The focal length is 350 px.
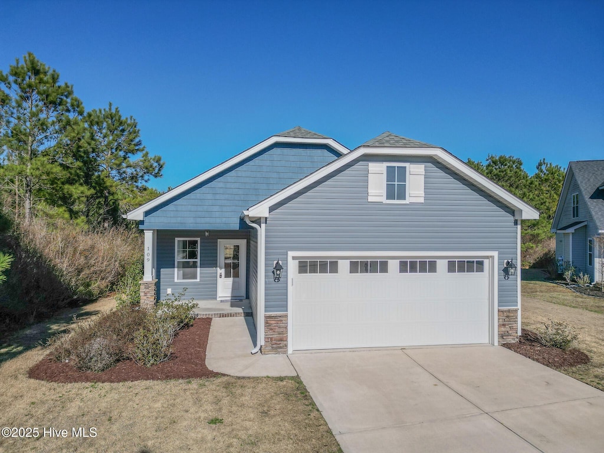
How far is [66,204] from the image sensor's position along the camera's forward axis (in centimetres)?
1859

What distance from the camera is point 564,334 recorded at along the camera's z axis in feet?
26.0

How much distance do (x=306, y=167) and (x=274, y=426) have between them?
9.18 m

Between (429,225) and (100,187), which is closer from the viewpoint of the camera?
(429,225)

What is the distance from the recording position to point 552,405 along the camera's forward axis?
5.37 metres

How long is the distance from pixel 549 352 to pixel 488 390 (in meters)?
2.91

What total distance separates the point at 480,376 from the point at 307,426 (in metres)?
3.73

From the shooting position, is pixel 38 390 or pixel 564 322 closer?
pixel 38 390

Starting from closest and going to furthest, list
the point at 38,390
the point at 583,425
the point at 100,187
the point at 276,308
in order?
the point at 583,425 < the point at 38,390 < the point at 276,308 < the point at 100,187

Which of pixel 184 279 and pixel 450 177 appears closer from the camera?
pixel 450 177

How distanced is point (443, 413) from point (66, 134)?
20451 mm

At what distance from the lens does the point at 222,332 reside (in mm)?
9461

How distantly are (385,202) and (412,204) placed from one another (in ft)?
2.13

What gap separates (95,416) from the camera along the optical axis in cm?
492

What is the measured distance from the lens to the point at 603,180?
19.0 m

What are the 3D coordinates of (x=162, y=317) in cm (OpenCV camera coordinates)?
(-343, 222, 868)

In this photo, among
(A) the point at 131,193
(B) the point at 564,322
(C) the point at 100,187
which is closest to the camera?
(B) the point at 564,322

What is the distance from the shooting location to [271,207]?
7.73m

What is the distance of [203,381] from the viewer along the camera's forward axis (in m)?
6.18

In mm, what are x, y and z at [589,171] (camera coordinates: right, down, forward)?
(16157, -3099, 19859)

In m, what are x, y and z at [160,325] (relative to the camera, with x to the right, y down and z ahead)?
(-3.01, 2.11, 7.52)

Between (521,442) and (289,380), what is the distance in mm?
3528

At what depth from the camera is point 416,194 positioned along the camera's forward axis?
828cm
